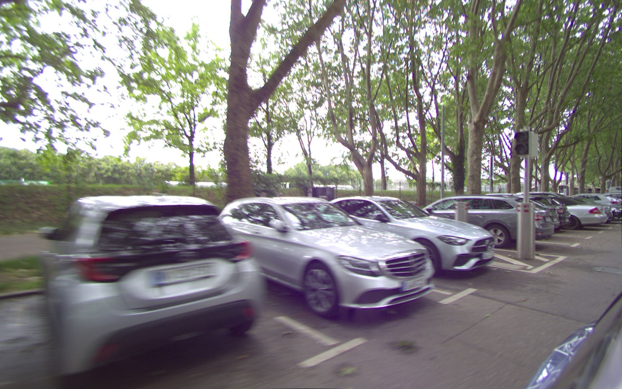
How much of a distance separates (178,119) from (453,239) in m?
30.8

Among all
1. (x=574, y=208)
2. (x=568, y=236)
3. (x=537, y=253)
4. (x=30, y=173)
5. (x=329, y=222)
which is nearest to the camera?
(x=329, y=222)

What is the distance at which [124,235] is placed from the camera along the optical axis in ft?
12.1

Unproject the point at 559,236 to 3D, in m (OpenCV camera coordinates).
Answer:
(8.64, 1.51, 11.01)

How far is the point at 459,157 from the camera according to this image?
31444 millimetres

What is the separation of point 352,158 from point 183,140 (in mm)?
13102

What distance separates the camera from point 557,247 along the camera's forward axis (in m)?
8.77

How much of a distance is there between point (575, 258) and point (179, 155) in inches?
1011

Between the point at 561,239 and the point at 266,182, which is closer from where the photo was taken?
the point at 561,239

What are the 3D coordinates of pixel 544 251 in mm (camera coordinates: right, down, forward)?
(6149, 1504, 8328)

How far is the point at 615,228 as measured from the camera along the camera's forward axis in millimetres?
13384

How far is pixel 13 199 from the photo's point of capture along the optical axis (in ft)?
44.5

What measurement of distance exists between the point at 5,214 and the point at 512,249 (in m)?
17.4

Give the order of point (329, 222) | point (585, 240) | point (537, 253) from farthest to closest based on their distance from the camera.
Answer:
point (585, 240)
point (537, 253)
point (329, 222)

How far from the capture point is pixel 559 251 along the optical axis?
817cm

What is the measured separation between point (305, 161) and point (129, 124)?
19.9 meters

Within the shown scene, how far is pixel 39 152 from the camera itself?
72.9ft

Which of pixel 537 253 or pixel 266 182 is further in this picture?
pixel 266 182

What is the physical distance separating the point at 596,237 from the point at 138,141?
84.7 feet

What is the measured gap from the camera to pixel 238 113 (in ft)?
26.3

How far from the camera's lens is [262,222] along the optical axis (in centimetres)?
534

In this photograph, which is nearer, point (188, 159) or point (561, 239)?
point (561, 239)

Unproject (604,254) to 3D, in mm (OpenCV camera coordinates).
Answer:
(7199, 1479, 7762)
